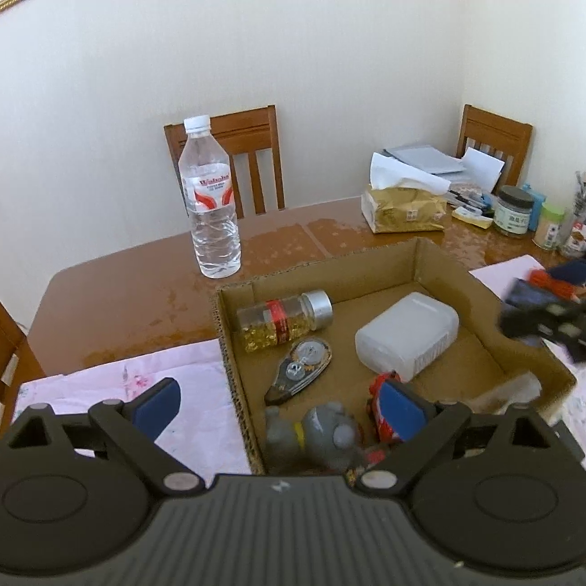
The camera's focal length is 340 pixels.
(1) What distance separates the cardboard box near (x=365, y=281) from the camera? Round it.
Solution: 15 inches
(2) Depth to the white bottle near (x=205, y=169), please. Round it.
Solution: 15 inches
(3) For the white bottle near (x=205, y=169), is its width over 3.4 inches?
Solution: Nope
